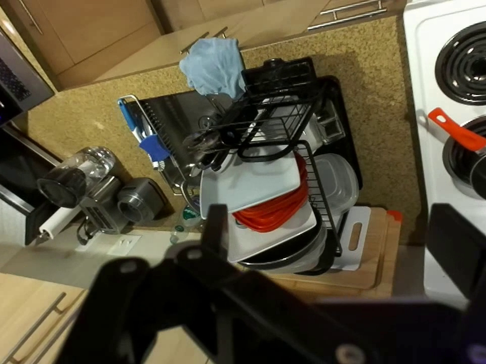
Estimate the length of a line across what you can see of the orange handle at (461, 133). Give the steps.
Actual size: about 14.8 cm
Endpoints: (429, 112), (483, 148)
Size in the image = sqrt((483 - 429)^2 + (148 - 112)^2) = 65 px
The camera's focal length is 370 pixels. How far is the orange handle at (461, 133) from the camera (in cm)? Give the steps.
Depth = focal length * actual size / size in the image = 370 * 14.8 / 65 = 84.2 cm
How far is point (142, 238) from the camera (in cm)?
157.1
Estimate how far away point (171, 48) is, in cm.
148.8
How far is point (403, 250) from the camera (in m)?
1.066
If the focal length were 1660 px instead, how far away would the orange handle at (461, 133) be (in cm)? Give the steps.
Depth = focal length * actual size / size in the image = 1660 * 14.8 / 65 = 378.0 cm
